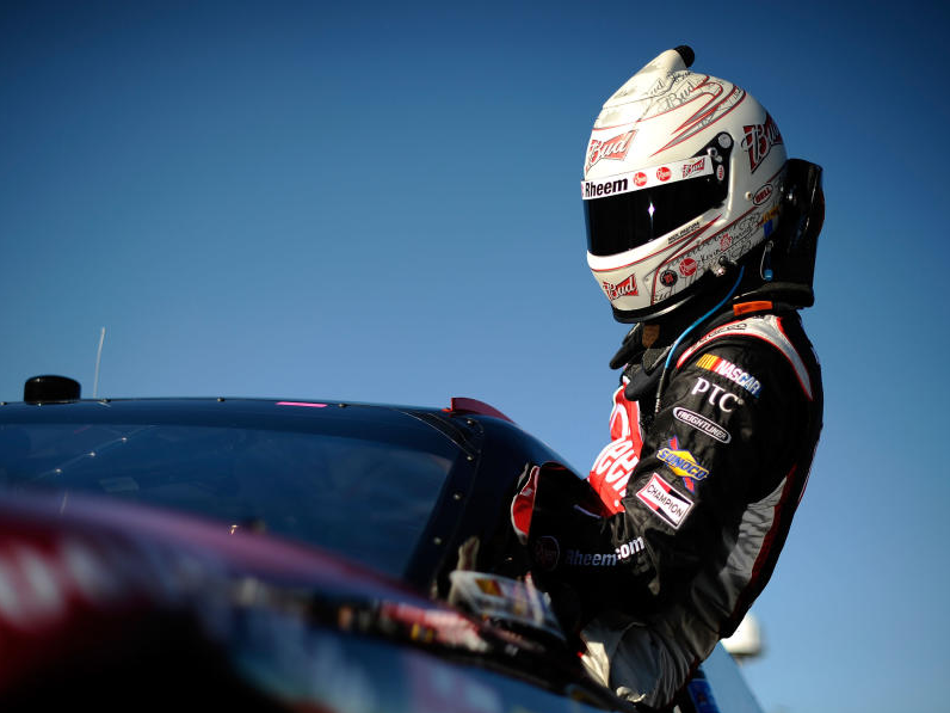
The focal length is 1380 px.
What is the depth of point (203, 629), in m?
0.785
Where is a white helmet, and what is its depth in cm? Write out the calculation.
Position in the image: (676, 184)
Opposite edges: (635, 320), (711, 77)
Span in the image = √((711 - 635)² + (320 - 77)²) = 255 px
Physical span ≈ 33.1 cm
Distance = focal length · physical span / span in the image = 1380 · 33.1 / 255 = 179.1 cm
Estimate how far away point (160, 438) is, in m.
1.380
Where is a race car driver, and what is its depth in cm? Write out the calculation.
Position in the image: (685, 381)
Opposite edges: (652, 706), (719, 80)
Span in the image = √((719 - 652)² + (706 - 80)²) = 630 px
Physical span ≈ 70.3 cm
Distance = focal length · physical span / span in the image = 1380 · 70.3 / 630 = 154.0 cm
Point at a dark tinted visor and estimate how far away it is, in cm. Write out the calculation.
Position in the image: (654, 201)
Opposite edges: (587, 232), (729, 165)
Span in the image = √((729 - 587)² + (232 - 165)²) = 157 px
Physical span ≈ 20.3 cm
Distance = focal length · physical span / span in the image = 1380 · 20.3 / 157 = 178.4 cm
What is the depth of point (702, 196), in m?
1.770
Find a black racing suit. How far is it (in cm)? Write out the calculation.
Position in the image: (686, 499)
Opposite edges: (600, 678), (779, 309)
Span in the image = √((779 - 600)² + (678 - 309)²) = 410 px
Physical span ≈ 43.2 cm
Distance = focal length · physical span / span in the image = 1380 · 43.2 / 410 = 145.4 cm
